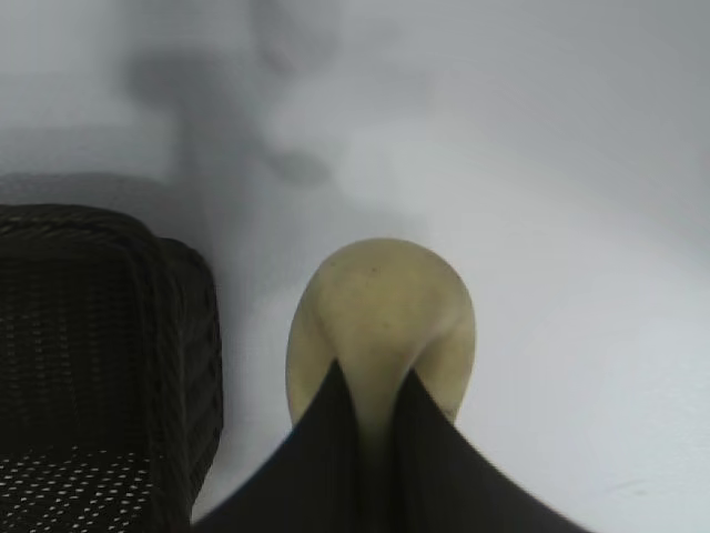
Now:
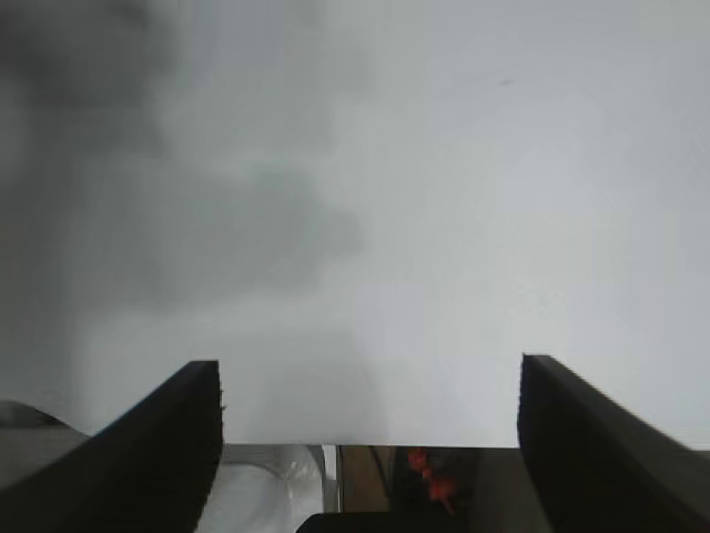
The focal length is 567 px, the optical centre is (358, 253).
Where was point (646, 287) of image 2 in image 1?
out of view
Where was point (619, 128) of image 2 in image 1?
out of view
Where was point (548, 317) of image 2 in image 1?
out of view
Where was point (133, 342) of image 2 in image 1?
out of view
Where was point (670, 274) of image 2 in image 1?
out of view
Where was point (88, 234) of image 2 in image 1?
out of view
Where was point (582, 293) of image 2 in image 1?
out of view
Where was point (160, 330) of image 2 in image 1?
out of view
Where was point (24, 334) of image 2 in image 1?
out of view
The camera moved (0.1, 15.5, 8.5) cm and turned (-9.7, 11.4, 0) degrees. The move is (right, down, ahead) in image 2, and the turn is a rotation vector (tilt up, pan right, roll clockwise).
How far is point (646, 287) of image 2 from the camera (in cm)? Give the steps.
In image 1: out of view, so can't triangulate
Depth by eye ≈ 29.2 cm
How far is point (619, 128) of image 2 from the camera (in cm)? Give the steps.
In image 1: out of view, so can't triangulate
Depth by eye ≈ 27.8 cm
